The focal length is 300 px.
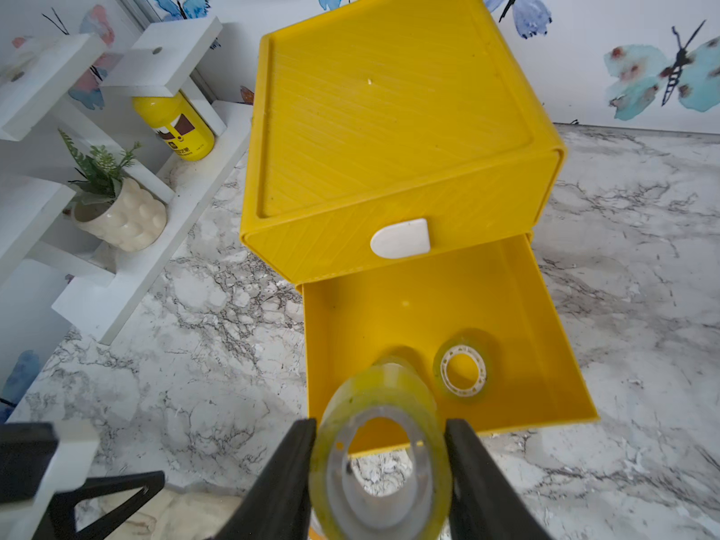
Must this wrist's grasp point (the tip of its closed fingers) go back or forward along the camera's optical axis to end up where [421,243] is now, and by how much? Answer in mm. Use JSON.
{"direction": "forward", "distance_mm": 96}

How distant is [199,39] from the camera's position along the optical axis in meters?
0.46

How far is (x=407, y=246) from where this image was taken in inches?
7.63

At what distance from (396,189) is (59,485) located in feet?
0.77

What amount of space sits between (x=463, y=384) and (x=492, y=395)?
0.02 m

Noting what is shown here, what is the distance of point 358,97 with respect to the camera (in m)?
0.21

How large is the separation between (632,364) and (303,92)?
1.237 feet

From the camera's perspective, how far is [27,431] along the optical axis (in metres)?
0.17

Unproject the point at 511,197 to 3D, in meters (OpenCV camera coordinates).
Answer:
(0.091, -0.040, 0.176)

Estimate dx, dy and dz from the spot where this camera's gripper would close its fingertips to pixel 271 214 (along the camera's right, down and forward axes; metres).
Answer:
(-0.057, -0.081, 0.088)

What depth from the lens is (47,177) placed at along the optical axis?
49.2cm

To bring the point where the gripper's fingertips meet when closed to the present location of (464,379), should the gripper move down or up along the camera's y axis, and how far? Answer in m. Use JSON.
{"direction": "down", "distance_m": 0.033}

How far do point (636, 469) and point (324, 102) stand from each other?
0.38 m

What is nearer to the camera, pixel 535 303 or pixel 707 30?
pixel 535 303

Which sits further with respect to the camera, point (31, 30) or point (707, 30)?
point (31, 30)

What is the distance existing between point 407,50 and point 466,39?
0.134 ft

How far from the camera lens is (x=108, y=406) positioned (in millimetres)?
427

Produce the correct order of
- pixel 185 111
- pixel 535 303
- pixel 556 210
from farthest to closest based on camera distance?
pixel 185 111, pixel 556 210, pixel 535 303

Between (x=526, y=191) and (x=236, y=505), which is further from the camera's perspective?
(x=236, y=505)

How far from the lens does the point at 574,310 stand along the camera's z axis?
0.32 m

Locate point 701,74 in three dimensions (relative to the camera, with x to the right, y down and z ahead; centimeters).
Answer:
(40.0, -21.3, 33.4)

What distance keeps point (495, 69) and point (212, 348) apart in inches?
16.84

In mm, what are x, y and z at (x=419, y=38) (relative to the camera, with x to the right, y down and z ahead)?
(43, -156, 216)

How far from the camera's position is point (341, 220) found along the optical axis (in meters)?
0.18

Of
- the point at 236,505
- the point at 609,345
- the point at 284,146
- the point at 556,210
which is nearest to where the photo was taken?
the point at 284,146

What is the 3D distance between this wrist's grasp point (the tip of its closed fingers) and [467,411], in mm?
169

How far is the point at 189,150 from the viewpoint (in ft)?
1.81
